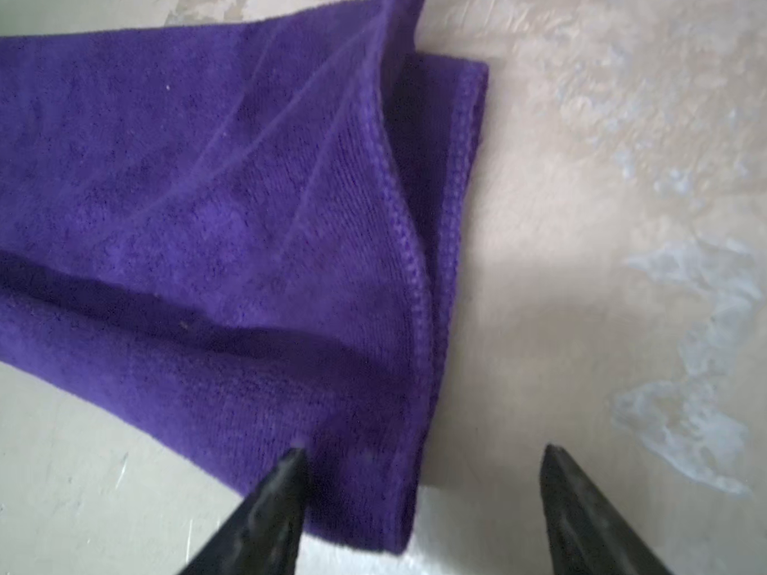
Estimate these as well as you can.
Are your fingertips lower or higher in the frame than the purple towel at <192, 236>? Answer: lower
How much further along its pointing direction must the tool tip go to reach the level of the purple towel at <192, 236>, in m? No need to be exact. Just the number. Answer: 0.06
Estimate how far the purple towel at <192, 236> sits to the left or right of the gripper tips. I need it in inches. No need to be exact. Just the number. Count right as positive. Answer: -3
